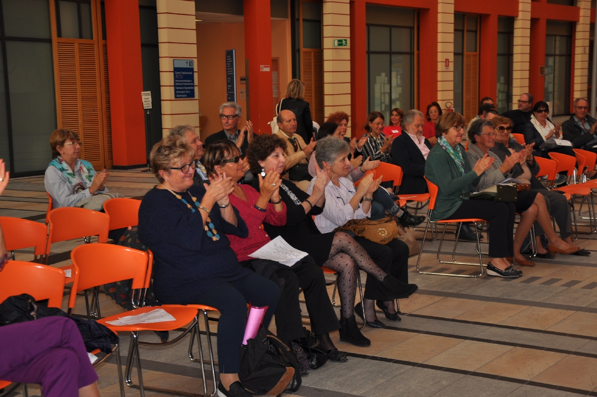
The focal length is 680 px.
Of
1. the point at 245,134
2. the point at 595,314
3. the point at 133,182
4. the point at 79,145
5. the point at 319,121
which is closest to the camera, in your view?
the point at 595,314

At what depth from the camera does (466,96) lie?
2203 centimetres

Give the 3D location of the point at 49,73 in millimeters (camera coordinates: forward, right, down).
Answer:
(12211, -4478, -2250)

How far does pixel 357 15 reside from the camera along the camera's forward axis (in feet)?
55.9

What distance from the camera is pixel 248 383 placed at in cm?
350

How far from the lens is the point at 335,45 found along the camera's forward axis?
1641 cm

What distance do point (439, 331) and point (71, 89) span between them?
9.84m

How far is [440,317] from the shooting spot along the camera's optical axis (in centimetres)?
486

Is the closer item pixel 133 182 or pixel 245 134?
pixel 245 134

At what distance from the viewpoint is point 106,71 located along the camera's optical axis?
1293 cm

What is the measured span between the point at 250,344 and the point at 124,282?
860 mm

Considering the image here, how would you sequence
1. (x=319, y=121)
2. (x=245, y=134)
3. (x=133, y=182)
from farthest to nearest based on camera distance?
(x=319, y=121) → (x=133, y=182) → (x=245, y=134)

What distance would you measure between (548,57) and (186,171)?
25.3 metres

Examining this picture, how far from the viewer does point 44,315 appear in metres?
2.94

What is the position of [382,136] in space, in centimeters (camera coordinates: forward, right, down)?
(897, 111, -82)

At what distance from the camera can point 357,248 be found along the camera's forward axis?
173 inches

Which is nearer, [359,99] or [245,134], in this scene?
[245,134]

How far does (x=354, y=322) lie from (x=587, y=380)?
1392 millimetres

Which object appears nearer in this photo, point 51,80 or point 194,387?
point 194,387

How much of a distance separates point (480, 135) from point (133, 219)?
135 inches

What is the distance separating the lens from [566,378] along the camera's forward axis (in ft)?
12.1

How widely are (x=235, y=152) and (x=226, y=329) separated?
1.23m

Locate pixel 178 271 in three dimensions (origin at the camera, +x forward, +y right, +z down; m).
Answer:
(3.61, -0.64, 0.39)
